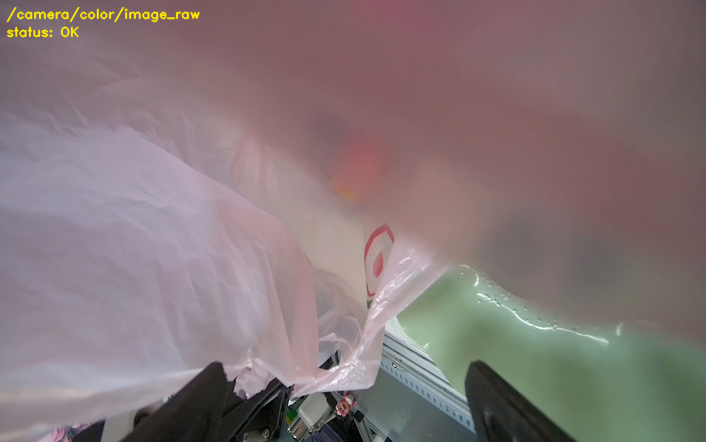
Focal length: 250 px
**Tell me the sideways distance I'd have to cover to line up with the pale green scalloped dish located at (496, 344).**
About 0.147 meters to the right.

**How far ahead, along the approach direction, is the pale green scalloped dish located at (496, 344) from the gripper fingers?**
That'd be 0.104 meters.

